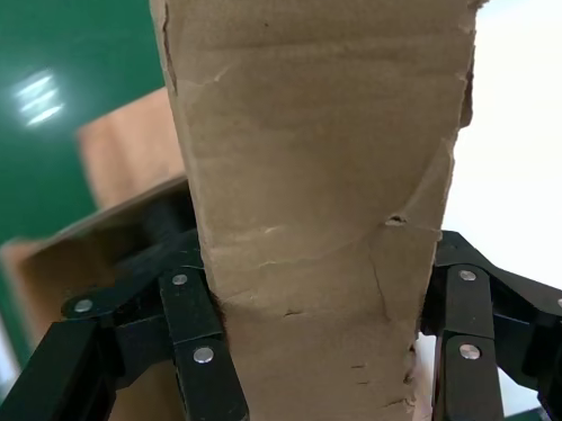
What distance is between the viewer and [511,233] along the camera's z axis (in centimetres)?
55.6

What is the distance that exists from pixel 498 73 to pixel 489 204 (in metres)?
0.148

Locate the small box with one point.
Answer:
[314, 130]

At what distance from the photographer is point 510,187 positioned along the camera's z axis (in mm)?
555

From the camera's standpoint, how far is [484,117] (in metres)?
0.554

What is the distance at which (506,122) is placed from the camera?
0.550 meters

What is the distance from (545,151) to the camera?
54.3 centimetres

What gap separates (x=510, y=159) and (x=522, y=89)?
3.10 inches

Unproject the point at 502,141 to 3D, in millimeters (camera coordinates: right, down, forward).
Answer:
(253, -79, 553)

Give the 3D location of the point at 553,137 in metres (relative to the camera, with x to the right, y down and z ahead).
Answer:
(0.305, -0.081, 0.540)

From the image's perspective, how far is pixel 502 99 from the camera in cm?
54.8

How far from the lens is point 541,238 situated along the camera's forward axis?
0.548 meters

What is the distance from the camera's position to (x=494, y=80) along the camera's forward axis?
0.547m
